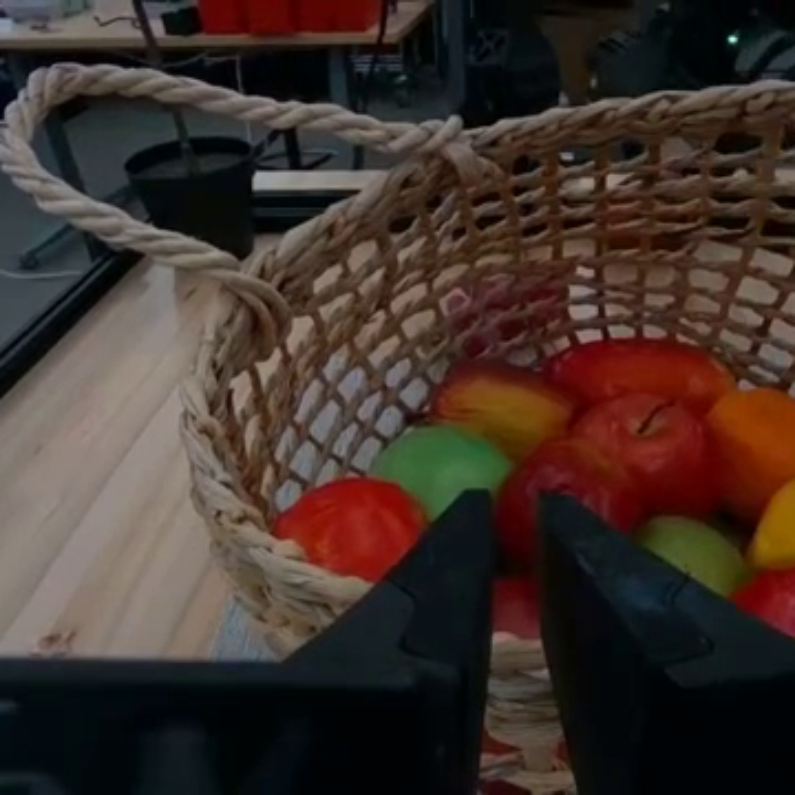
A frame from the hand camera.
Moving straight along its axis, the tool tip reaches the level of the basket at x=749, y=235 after 24.2 cm.
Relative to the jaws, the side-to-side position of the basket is 12.4 cm to the right.
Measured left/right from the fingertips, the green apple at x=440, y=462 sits 1.9 cm to the left.
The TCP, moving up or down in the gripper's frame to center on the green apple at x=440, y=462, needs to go 8.1 cm down.
